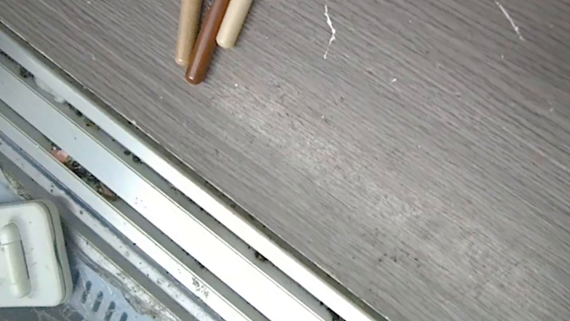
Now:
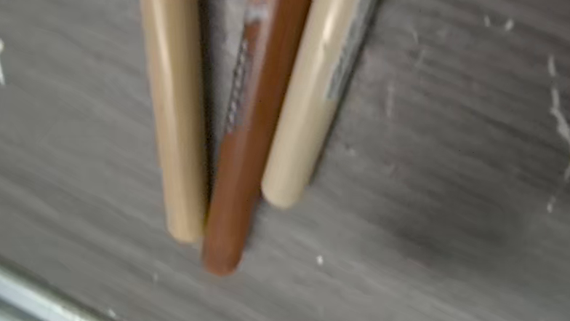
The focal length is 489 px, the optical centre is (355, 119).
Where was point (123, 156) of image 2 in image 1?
[162, 31]
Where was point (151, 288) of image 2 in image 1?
[157, 104]
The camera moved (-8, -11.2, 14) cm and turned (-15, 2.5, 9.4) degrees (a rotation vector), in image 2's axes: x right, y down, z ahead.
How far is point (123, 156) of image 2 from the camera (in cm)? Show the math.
Match in image 1: (162, 31)
Lens distortion: small, but non-square pixels can throw off triangulation
Depth by eye ≈ 12.9 cm
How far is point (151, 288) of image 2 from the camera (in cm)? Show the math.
Match in image 1: (157, 104)
Lens distortion: small, but non-square pixels can throw off triangulation
Depth by eye ≈ 14.6 cm
